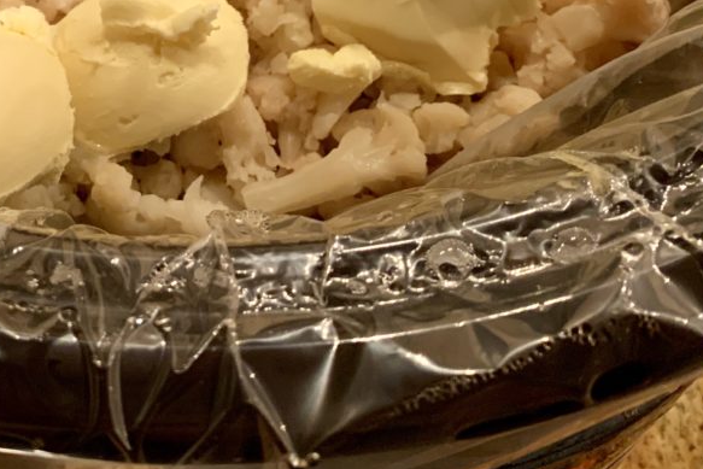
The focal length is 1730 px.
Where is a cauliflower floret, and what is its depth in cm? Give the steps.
Location: (349, 165)
Edge pixels: (247, 207), (417, 133)
Apparent size = √((417 − 247)² + (207 − 133)²) = 185 px
Physical size ≈ 4.7 cm
Distance from the camera = focal length × physical size / apparent size = 1730 × 4.7 / 185 = 44.0 cm
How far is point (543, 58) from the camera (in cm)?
46.0
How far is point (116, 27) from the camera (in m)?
0.430
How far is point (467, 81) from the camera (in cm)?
44.7
